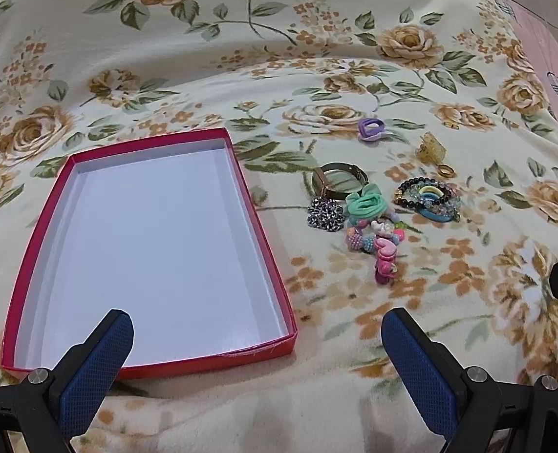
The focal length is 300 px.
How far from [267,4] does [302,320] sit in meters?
0.612

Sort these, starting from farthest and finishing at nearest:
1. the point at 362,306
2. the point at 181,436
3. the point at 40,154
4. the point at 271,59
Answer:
the point at 271,59 → the point at 40,154 → the point at 362,306 → the point at 181,436

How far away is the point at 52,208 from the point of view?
0.258m

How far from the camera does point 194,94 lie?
497 mm

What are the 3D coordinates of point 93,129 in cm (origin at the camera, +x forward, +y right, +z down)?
(44.0, -32.7, -17.4)

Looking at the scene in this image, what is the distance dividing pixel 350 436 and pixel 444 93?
671mm

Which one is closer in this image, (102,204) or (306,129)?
(102,204)

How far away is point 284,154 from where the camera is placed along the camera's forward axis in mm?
369

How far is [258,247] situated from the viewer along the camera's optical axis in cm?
25.4

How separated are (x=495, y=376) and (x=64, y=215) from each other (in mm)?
427

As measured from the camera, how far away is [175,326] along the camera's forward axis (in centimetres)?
20.1

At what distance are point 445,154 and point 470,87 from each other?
42.4cm

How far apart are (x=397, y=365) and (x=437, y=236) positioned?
0.647 ft

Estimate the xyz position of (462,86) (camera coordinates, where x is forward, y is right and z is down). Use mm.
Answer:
(578, 456, -339)

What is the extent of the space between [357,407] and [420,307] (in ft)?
0.293

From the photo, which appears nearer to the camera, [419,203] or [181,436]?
[181,436]

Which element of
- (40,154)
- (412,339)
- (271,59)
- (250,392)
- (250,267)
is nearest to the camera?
(412,339)

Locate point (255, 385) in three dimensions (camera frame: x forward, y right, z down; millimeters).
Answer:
(171, -13, 100)

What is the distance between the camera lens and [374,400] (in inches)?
5.54

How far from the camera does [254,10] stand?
1.661 ft

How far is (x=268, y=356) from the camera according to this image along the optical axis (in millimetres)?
177

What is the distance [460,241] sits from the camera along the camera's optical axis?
247 millimetres

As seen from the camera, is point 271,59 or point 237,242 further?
point 271,59
